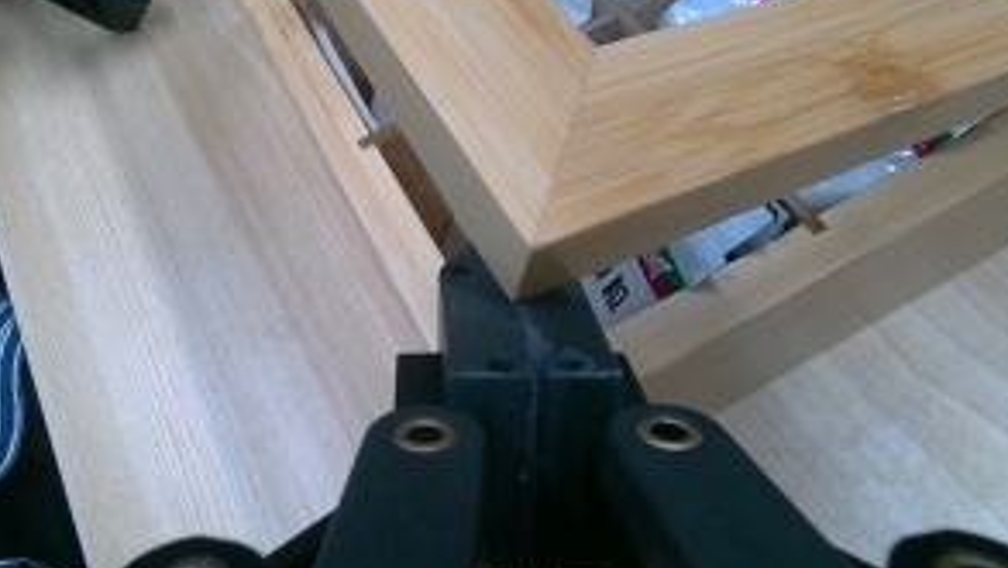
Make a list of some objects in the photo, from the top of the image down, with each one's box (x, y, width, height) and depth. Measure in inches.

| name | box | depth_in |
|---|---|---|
| small plastic packet | [798, 120, 182, 93] | 6.0 |
| small plastic packet | [581, 207, 200, 120] | 6.2 |

